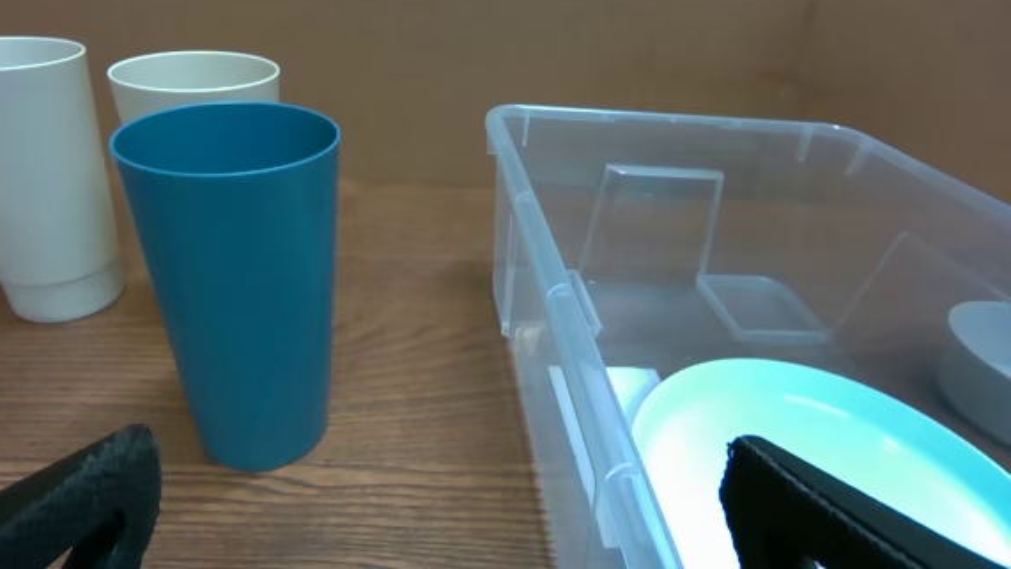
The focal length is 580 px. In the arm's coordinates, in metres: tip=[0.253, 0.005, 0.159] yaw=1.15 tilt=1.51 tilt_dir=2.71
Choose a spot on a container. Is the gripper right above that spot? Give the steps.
Container: at (714, 238)
Going straight down, the gripper lands: below the picture
Offset right in the picture ≈ 0.225 m
Offset up in the picture ≈ 0.340 m
Picture right, in the arm's axes = (cos(yaw), sin(yaw)) = (cos(1.15), sin(1.15)) = (0.408, 0.913)
Picture up, in the arm's axes = (-sin(yaw), cos(yaw)) = (-0.913, 0.408)
Move = offset right · picture right + offset up · picture up = 0.225 · (0.408, 0.913) + 0.340 · (-0.913, 0.408) = (-0.219, 0.344) m
New position = tip + move = (0.253, 0.005) + (-0.219, 0.344) = (0.034, 0.349) m
Length of the move = √((-0.219)² + 0.344²) = 0.408 m
Lined up (within 0.02 m)? 0.408 ≥ 0.02, so no
